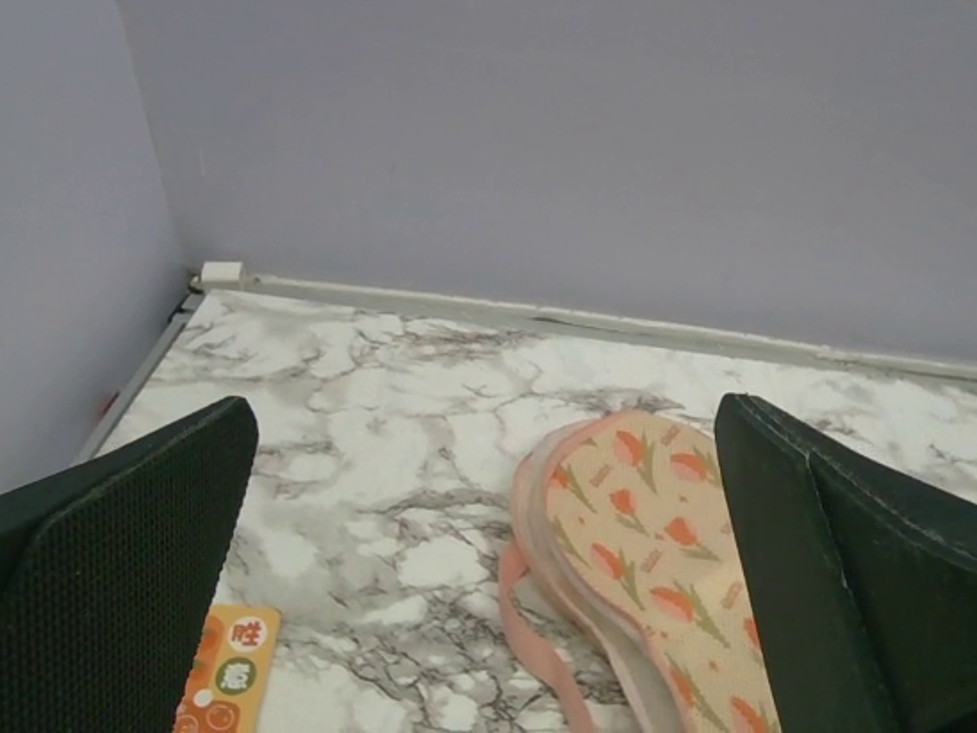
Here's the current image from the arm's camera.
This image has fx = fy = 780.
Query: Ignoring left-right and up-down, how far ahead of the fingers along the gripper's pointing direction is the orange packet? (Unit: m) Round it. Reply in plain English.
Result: The orange packet is 0.07 m ahead.
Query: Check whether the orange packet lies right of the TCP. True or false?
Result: false
